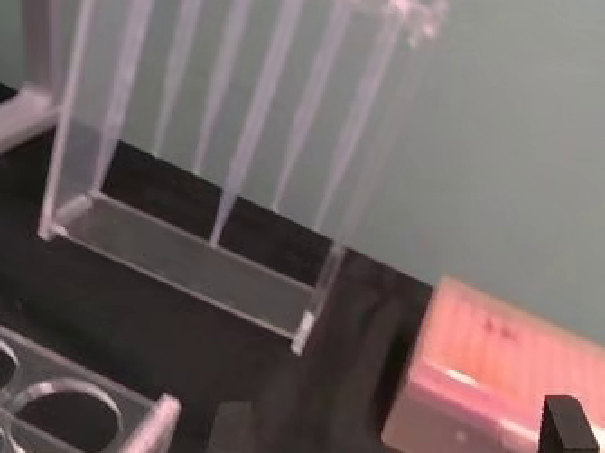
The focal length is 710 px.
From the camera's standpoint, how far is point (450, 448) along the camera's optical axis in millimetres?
329

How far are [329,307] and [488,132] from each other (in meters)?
0.387

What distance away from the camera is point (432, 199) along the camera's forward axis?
78.5 cm

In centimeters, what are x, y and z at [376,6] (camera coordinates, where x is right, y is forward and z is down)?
(3.3, 30.9, -9.7)

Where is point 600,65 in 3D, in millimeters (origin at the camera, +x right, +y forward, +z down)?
(289, 666, -156)

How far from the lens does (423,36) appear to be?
0.997 feet

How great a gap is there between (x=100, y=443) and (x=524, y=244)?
578mm

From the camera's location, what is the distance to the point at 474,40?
69.2cm

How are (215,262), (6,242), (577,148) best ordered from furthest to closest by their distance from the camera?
(577,148) > (215,262) > (6,242)

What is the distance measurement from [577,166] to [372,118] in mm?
458

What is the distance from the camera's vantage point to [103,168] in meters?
0.387

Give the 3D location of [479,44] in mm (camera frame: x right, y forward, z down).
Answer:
(176, 691, -182)

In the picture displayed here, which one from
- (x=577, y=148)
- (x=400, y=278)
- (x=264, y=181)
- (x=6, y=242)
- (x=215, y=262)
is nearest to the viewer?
(x=6, y=242)

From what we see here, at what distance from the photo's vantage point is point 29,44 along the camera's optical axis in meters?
0.456

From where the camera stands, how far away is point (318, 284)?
36.7 centimetres

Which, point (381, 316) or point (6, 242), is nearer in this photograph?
point (6, 242)

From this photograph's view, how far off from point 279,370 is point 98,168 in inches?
5.70

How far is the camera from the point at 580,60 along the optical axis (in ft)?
2.184

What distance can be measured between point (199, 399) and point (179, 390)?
0.010 meters

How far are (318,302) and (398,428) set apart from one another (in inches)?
2.98

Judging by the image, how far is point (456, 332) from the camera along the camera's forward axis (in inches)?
13.43

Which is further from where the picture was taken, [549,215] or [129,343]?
[549,215]

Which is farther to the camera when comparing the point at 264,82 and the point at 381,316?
the point at 381,316
